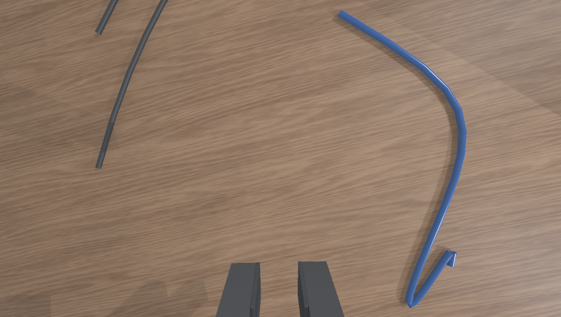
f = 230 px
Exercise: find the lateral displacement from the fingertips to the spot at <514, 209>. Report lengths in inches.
Right 7.7 in
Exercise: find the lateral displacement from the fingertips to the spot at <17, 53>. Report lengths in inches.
Left 9.4 in
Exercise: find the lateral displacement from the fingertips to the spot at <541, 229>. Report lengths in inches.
Right 8.6 in
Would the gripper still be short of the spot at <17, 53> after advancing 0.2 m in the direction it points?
No
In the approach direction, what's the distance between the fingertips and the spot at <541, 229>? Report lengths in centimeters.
7.1 cm
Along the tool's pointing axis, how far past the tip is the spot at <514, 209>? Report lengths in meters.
0.075 m
